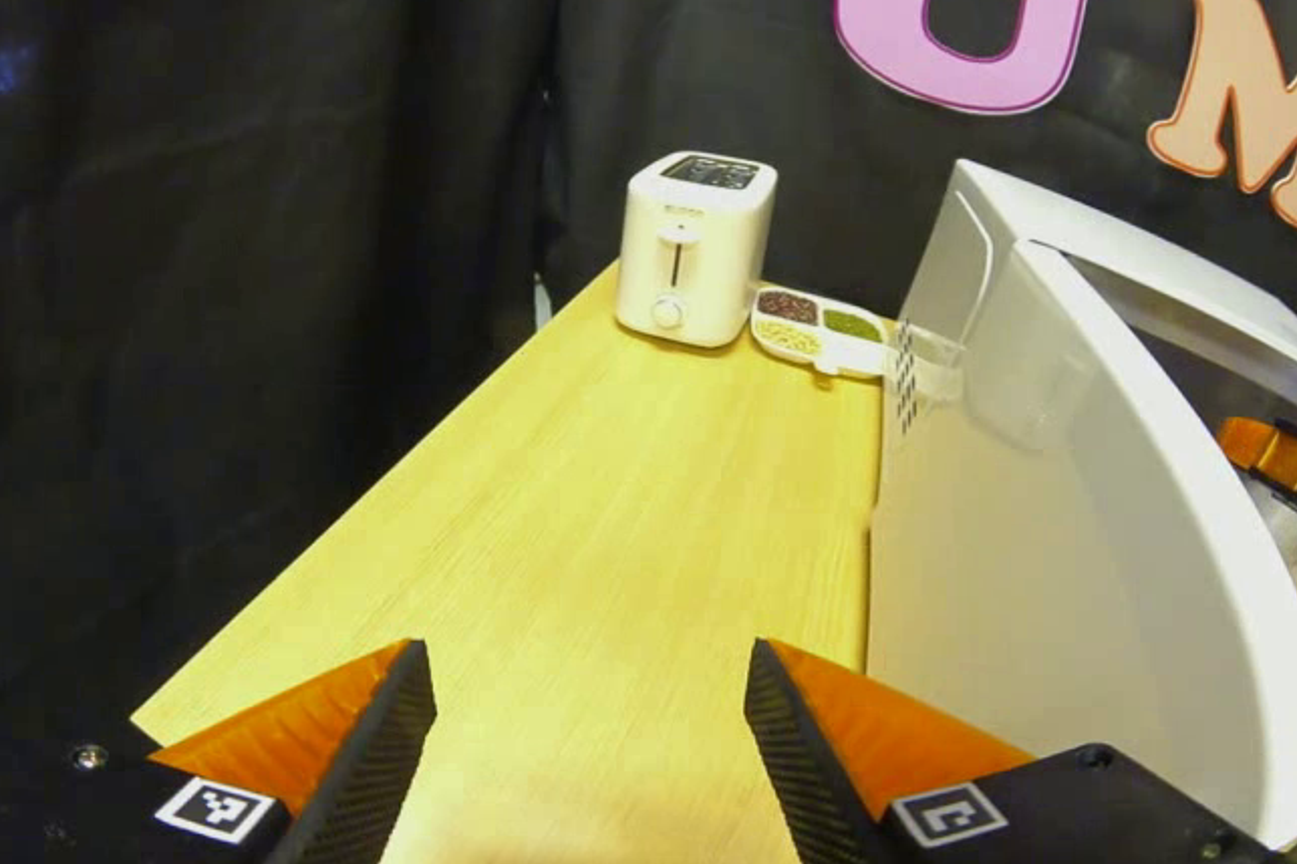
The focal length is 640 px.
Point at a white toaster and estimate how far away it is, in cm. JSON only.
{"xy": [695, 234], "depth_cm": 53.8}
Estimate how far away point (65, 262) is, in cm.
29.1
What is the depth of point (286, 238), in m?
0.445
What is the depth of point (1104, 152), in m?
0.495
